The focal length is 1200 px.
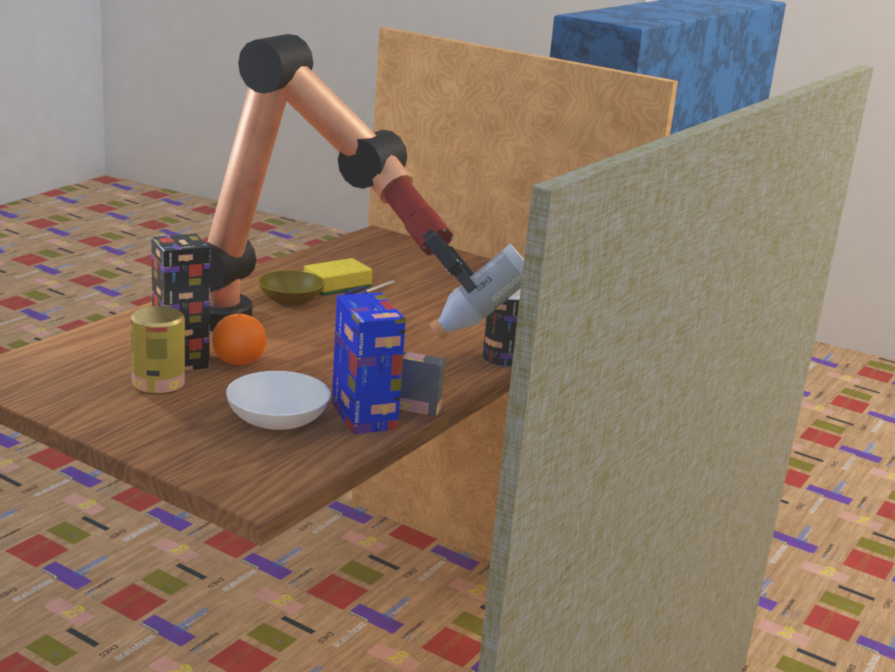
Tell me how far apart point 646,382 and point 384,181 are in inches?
23.59

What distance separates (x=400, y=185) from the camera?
1822 mm

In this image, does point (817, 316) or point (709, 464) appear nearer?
point (709, 464)

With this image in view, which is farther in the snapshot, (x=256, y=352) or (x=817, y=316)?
(x=817, y=316)

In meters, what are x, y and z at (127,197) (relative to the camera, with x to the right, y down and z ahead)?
(-1.291, -0.559, 4.858)

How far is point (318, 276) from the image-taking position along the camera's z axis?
2119mm

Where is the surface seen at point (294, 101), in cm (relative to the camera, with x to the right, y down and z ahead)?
(-22.7, -34.9, 179.2)

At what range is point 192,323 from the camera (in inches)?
69.74

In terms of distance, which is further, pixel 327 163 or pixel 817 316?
pixel 327 163

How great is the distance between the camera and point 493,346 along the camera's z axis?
6.203ft

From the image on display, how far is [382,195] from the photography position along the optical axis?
6.028 ft

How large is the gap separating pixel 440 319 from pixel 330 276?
1.397 feet

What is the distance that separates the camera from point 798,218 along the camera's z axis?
5.852 feet

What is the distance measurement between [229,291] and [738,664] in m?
1.204

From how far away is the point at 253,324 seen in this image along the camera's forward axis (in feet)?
5.928

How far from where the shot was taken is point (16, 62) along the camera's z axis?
178.47 inches

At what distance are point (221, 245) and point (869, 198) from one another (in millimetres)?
2540
